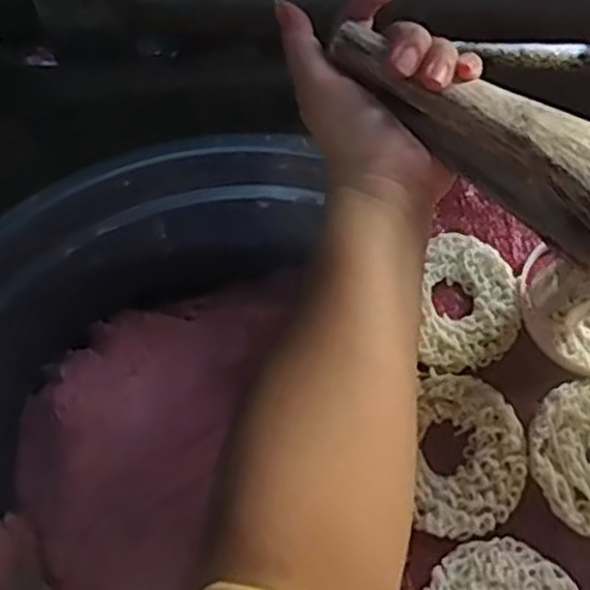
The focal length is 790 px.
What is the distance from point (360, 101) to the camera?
36.9 centimetres

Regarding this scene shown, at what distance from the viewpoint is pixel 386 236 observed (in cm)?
35.3

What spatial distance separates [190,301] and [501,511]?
0.28m

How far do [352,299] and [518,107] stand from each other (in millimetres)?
126

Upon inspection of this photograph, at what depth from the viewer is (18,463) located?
58.8 centimetres

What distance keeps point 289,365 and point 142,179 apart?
252 millimetres

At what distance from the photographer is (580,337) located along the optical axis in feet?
1.45

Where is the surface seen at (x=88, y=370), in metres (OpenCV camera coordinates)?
(-0.140, 0.047, 0.577)

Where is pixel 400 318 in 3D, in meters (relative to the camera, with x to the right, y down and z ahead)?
(0.046, 0.008, 0.342)

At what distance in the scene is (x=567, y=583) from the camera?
1.272ft

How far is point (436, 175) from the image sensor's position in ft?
1.26

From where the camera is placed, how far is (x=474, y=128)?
0.36 metres

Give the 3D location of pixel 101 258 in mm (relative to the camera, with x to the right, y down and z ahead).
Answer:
(-131, -29, 563)

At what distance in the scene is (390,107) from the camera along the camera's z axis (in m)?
0.38

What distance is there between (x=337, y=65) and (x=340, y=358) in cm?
15.0

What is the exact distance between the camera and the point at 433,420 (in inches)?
16.81
